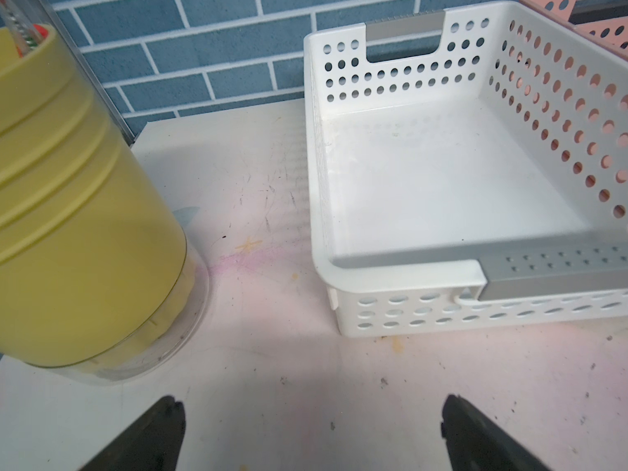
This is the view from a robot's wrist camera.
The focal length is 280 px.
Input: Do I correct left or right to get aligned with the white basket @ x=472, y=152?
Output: Right.
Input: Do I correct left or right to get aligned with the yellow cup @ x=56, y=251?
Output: Left.
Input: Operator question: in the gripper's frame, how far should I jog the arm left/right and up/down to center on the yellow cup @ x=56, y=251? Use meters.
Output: Left: 0.101 meters, up: 0.035 meters.
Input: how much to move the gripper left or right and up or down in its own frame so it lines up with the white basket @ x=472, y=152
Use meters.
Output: Right: 0.156 meters, up: 0.038 meters.
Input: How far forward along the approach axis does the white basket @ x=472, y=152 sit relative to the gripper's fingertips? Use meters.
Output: Approx. 0.217 meters.
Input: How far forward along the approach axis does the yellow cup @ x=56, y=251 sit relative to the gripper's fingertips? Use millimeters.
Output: Approx. 34 millimeters.
